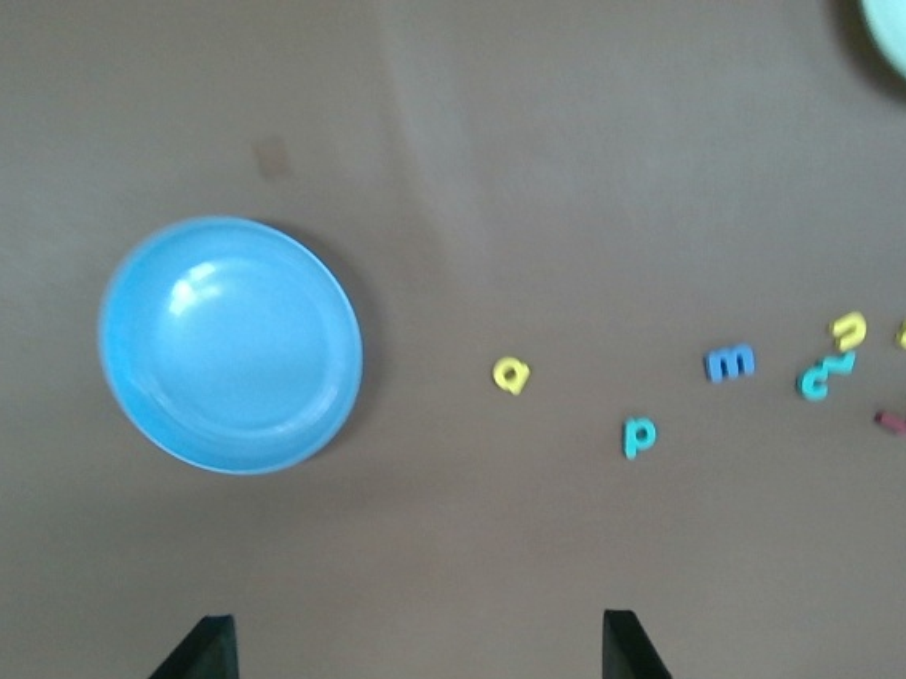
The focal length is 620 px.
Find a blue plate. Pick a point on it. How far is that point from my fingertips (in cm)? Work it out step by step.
Where the fingertips would meet: at (423, 624), depth: about 16.4 cm
Blue plate: at (230, 336), depth: about 48.9 cm
Forward = object depth - fingertip depth = 48.9 - 16.4 = 32.5 cm
Right of the fingertips: about -17.2 cm
Down from the fingertips: about -10.5 cm
Straight-line distance = sqrt(forward^2 + right^2 + down^2) = sqrt(32.5^2 + (-17.2)^2 + (-10.5)^2) = 38.2 cm
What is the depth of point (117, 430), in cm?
51.1
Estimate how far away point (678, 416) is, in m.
0.516
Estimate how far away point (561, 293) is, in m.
0.490
